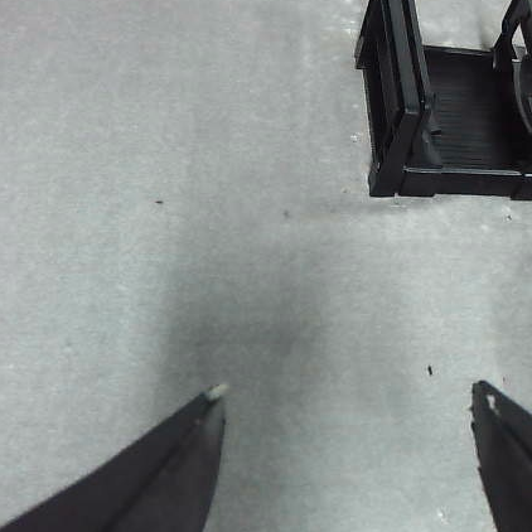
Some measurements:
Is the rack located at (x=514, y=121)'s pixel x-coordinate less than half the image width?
no
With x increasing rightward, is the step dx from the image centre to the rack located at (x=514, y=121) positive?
yes
